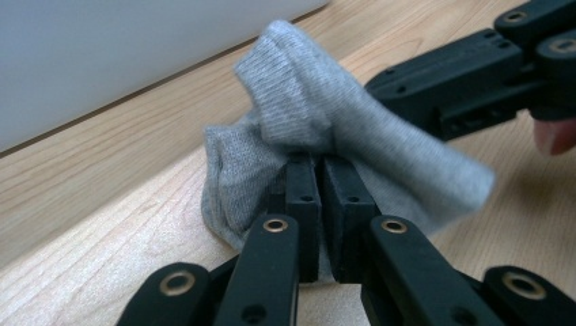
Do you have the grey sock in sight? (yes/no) yes
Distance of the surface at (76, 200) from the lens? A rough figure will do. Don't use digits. eleven centimetres
